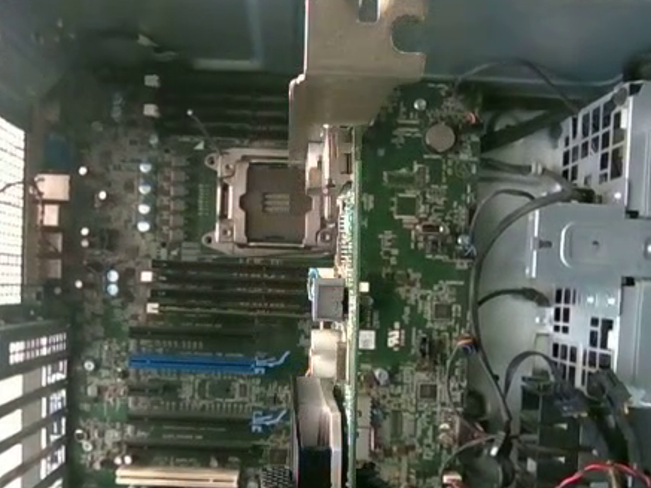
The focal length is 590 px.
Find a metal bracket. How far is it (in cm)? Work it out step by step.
Position in the image: (583, 246)
Edges: (601, 284), (605, 205)
Size in pixels = sqrt((605 - 601)^2 + (284 - 205)^2) = 79 px
Actual size: about 4.6 cm
Depth = focal length * actual size / size in pixels = 590 * 4.6 / 79 = 34.4 cm
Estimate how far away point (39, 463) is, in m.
0.374
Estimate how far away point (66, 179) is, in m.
0.386
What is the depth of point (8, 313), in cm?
35.8
